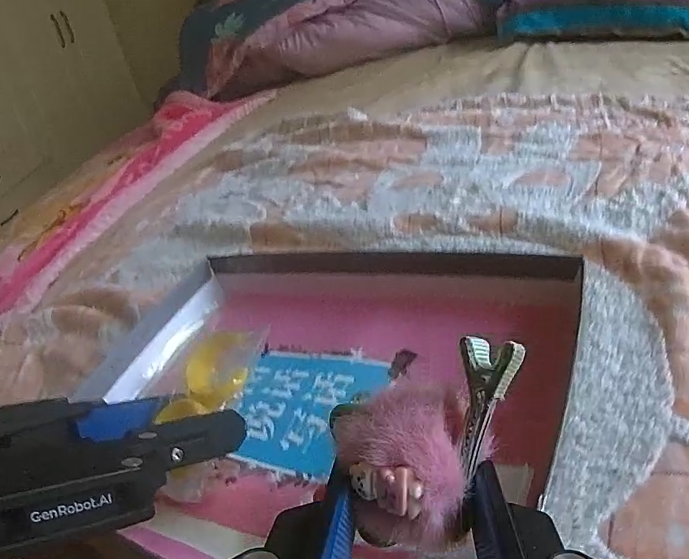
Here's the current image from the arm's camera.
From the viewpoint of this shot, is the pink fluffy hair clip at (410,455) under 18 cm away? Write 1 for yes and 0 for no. 1
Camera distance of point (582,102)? 56.3 cm
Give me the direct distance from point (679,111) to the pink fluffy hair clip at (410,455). 59.8 cm
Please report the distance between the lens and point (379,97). 87.2 cm
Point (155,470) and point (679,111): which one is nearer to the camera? point (155,470)
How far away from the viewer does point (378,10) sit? 116.6 cm
